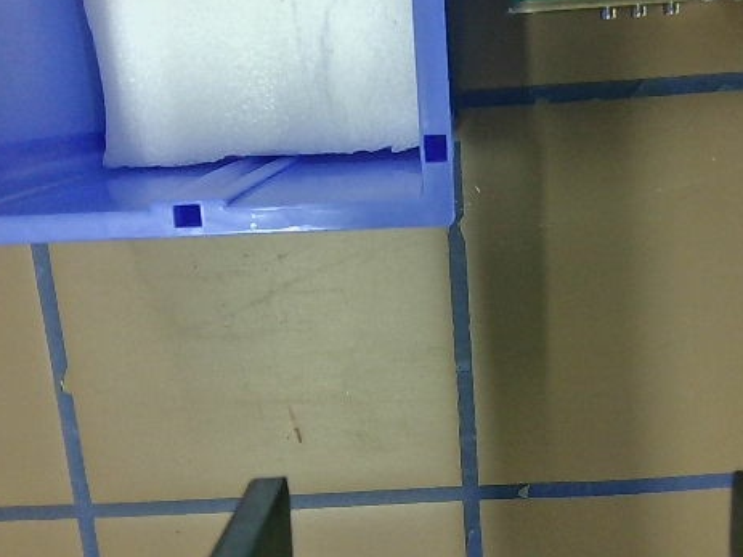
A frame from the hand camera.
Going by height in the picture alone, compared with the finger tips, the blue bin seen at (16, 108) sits higher.
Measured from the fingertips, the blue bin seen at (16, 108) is 28.0cm away.
